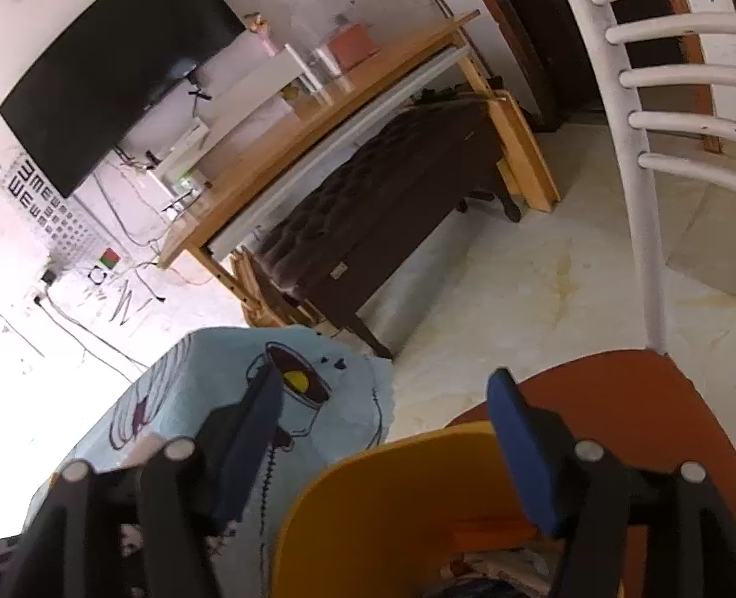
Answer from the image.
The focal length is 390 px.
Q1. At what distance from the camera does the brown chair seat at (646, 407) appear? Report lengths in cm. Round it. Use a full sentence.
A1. Measured from the camera, the brown chair seat at (646, 407) is 33 cm away.

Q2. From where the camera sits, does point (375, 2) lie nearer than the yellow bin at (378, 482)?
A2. no

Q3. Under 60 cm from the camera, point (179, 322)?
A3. no

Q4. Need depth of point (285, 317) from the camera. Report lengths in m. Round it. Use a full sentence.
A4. Point (285, 317) lies at roughly 1.04 m from the camera.

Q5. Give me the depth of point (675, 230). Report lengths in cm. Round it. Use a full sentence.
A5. The depth of point (675, 230) is 85 cm.

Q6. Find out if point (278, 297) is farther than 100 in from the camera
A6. no

